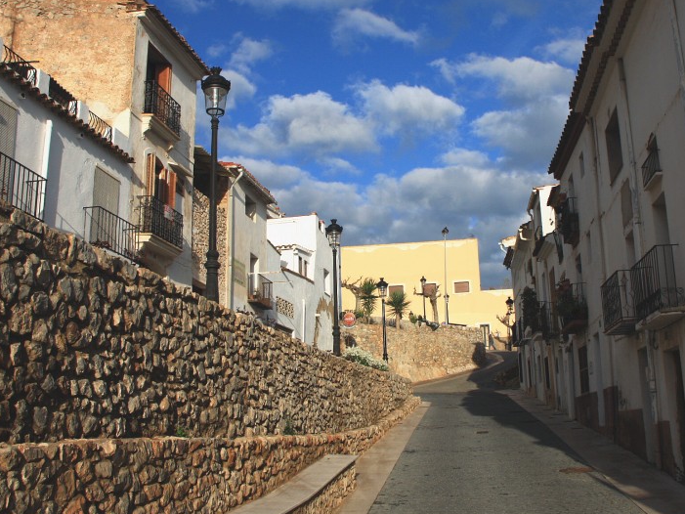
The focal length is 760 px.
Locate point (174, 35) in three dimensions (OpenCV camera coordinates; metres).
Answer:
(-4.88, -6.45, 22.19)

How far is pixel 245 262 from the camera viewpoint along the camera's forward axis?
26.4 m

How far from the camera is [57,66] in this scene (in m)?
21.0

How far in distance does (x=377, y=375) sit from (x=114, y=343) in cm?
1645

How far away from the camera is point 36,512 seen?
5525 mm

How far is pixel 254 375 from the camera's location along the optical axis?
38.3 ft

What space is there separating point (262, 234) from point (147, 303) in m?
20.0

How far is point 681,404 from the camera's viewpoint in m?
13.8

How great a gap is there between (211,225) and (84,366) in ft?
20.6

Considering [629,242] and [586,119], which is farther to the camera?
[586,119]

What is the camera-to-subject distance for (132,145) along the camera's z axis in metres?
20.2

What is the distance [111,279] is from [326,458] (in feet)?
23.9

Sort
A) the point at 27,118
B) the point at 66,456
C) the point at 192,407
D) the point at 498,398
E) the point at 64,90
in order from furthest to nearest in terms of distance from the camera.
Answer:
the point at 498,398 > the point at 64,90 > the point at 27,118 > the point at 192,407 > the point at 66,456

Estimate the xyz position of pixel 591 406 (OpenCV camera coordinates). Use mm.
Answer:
(7264, 4376, 21781)

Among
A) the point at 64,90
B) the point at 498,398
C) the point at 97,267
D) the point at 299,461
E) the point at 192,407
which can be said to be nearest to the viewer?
the point at 97,267

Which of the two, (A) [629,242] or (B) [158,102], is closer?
(A) [629,242]

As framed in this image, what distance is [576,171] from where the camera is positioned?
22.7 m

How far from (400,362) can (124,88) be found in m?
33.0

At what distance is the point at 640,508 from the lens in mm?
11441

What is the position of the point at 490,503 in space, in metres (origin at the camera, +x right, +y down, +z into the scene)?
(2.39, 3.99, 12.25)

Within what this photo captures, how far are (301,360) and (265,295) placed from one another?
1312 cm

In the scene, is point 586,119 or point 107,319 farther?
point 586,119

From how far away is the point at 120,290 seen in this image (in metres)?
7.84
